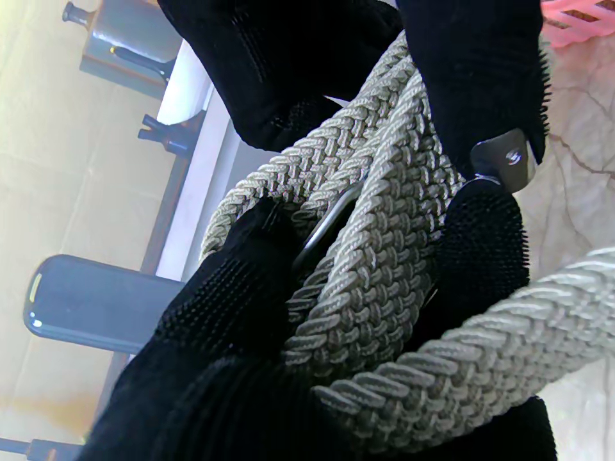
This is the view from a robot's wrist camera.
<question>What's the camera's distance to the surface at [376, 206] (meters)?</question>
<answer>I'd say 0.083m.</answer>
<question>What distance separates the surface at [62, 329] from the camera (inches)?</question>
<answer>Depth: 14.1in.</answer>
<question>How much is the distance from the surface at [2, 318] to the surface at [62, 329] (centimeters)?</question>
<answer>Around 5.4cm.</answer>
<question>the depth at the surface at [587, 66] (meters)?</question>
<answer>0.234m or so.</answer>
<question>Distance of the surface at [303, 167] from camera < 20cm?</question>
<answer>Yes.</answer>
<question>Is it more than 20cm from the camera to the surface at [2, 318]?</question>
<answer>Yes.</answer>
